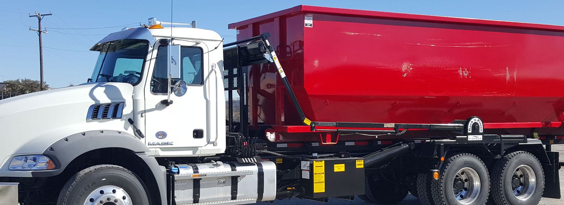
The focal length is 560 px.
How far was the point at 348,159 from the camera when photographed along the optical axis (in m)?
8.81

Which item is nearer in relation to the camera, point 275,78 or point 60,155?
point 60,155

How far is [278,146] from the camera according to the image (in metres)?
8.64

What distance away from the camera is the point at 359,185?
884cm

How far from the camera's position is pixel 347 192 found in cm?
871

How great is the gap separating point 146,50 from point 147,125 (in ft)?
3.16

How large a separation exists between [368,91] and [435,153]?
70.4 inches

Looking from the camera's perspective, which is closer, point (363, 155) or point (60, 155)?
point (60, 155)

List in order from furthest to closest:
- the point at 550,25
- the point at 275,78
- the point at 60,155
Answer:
1. the point at 550,25
2. the point at 275,78
3. the point at 60,155

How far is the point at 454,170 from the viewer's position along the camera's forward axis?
9476mm

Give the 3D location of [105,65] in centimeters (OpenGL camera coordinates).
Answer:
(-242, 51, -766)

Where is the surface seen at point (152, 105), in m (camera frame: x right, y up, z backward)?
(-1.67, -0.04, -7.17)

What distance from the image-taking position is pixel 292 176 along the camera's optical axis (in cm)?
864

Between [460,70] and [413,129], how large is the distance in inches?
51.4

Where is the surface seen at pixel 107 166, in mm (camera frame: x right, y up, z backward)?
(-2134, -780, -6804)

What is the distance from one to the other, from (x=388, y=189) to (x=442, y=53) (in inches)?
123

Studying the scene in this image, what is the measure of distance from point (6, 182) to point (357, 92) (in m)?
4.91

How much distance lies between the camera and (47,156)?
21.2 ft

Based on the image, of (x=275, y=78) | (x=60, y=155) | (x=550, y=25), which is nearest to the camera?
(x=60, y=155)

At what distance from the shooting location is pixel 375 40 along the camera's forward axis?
8.69 meters

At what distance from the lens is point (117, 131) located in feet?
22.8

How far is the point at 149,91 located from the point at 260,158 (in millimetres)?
2001
